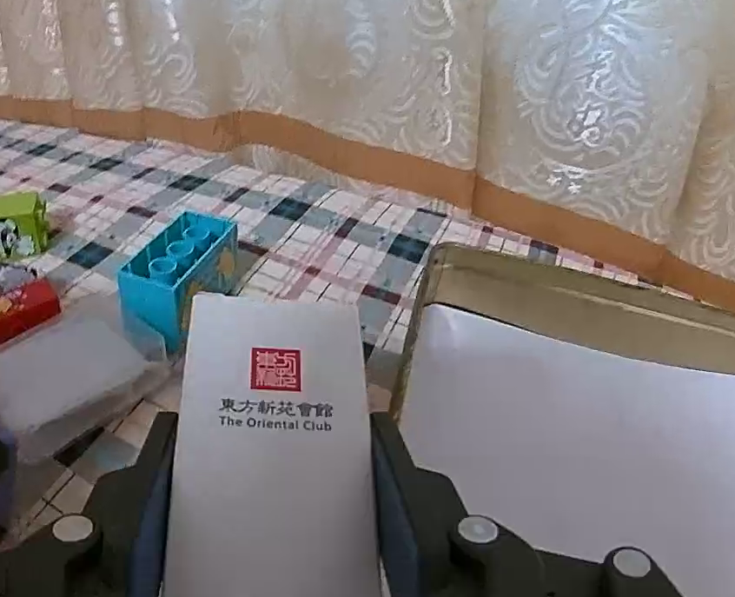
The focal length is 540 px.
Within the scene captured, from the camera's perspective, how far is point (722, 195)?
0.997 ft

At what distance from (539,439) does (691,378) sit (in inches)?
4.73

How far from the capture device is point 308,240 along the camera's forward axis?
0.331 meters

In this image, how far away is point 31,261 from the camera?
277mm

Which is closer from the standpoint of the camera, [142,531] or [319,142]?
[142,531]

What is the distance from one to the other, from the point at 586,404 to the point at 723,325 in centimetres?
10.4

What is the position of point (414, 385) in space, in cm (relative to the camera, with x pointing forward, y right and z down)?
(23.4, 2.1, 3.8)

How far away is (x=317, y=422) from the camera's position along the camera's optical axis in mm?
108

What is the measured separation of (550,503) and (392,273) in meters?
0.167

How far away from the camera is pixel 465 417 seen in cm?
22.5

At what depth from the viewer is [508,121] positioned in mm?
335

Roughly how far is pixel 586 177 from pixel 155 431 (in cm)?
31.9

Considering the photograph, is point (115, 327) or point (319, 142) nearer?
point (115, 327)

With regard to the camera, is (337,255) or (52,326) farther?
(337,255)

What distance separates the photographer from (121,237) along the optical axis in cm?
30.7

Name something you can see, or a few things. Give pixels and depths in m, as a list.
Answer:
- white box [275,456]: 0.101 m

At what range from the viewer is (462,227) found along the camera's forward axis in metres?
0.369

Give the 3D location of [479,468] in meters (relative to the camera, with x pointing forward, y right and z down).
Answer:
(0.206, 0.047, 0.068)
